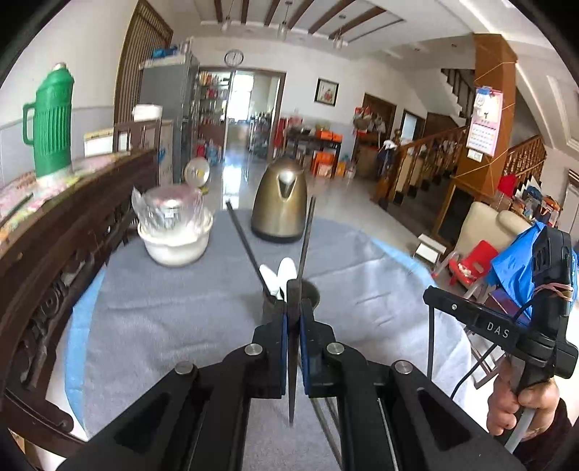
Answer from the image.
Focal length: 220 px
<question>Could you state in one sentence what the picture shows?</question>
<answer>The picture shows a black gripper in front of a covered table with household items, inside a spacious room with a wooden staircase.</answer>
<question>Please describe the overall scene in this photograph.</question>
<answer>A table with a grey covering stands in a large, bright room and holds a gold-coloured container, a white bowl and a dark holder containing utensils. A black gripper extends from the bottom of the view, and a hand holds a black device at the right. A staircase, a doorway and a wall clock are visible in the background.</answer>
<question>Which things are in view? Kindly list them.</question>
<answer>Gold container, white bowl, utensils in a dark holder, green flask, wall clock, staircase, calendar, hand, black gripper</answer>
<question>Which one is more distant from the lens: the surface at <456, 217> or the surface at <128, 353>?</question>
<answer>The surface at <456, 217></answer>
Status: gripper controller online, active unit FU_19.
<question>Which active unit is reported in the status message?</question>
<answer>The reported active unit is FU_19.</answer>
<question>Determine whether the point @ <173, 210> or the surface at <347, 201> is closer to the camera.</question>
<answer>The point @ <173, 210></answer>
<question>0.94 metres: is the gold kettle @ <280, 203> farther than that from the camera? Yes or no?</question>
<answer>No</answer>
<question>What's the z-distance of the surface at <253, 77> from the camera in meters?</question>
<answer>3.46 metres</answer>
